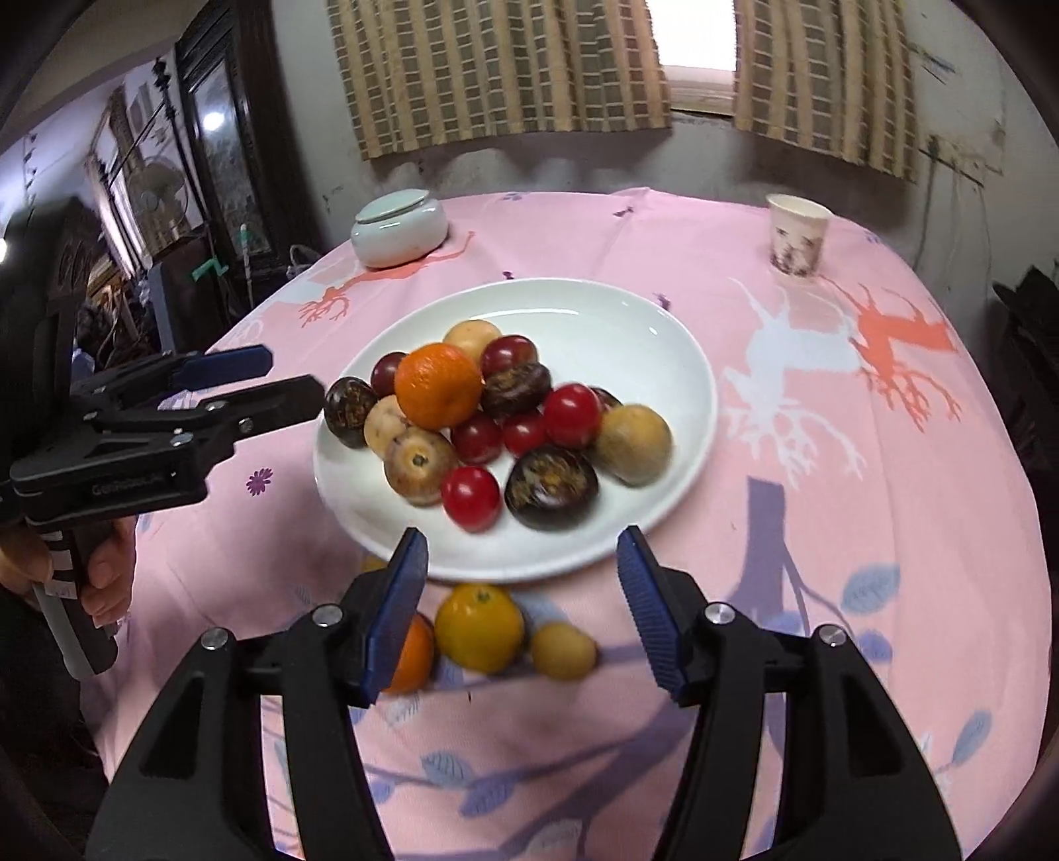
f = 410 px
[request] Can you estimate how wide the red tomato located at (472, 503) actually is?
a) 0.7 in b) 1.2 in c) 2.1 in
[reply] b
[request] Can you estimate how wide the orange located at (435, 381) actually is?
a) 1.8 in b) 3.1 in
[reply] a
[request] How far would I have to move to get from the orange located at (435, 381) to the yellow fruit located at (480, 629) in a straight line?
a) 2.9 in b) 4.7 in
[reply] b
[request] Please report the distance between the lens and the plate.
a) 44.9 in b) 11.8 in c) 23.0 in
[reply] b
[request] What's the range from the camera to the orange located at (435, 381)?
a) 7.9 in b) 17.8 in c) 11.8 in d) 26.7 in
[reply] a
[request] distance the plate located at (594, 333) and the red tomato located at (472, 503)
a) 2.3 in b) 3.9 in c) 6.7 in
[reply] c
